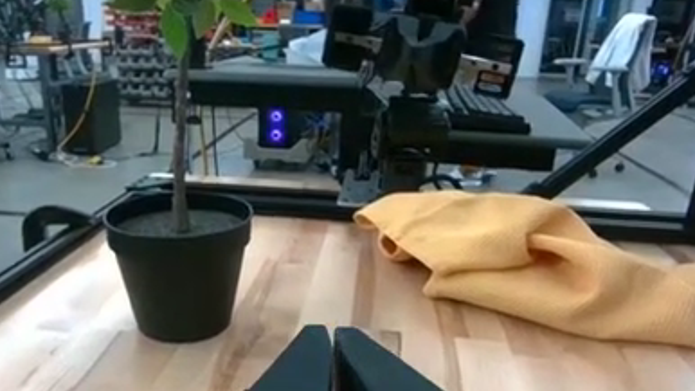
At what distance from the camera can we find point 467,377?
479 mm

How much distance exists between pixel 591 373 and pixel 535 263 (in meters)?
0.153

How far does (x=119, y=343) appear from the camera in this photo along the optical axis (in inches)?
18.94

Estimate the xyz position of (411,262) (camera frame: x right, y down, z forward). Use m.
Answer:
(0.073, 0.079, 0.693)

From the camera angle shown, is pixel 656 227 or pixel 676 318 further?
pixel 656 227

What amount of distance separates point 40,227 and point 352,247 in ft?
1.277

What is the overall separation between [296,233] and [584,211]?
419mm

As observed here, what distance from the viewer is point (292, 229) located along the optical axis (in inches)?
30.39

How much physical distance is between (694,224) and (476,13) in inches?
17.38

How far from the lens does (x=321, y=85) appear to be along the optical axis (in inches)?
48.79

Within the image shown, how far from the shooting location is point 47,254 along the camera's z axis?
0.613 m

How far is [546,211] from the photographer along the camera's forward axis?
66.0cm

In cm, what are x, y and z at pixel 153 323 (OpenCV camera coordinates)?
(-16.9, 11.1, 48.7)

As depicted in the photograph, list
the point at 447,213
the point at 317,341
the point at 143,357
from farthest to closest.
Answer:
the point at 447,213 → the point at 143,357 → the point at 317,341

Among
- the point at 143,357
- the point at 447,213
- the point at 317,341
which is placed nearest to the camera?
the point at 317,341

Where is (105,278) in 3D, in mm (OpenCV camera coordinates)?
(-261, 89, 598)

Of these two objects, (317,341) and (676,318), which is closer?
(317,341)

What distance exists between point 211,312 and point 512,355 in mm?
266

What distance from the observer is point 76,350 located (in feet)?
1.520

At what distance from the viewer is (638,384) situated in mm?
493

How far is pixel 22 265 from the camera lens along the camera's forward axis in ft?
1.884

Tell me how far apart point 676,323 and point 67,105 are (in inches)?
188.31
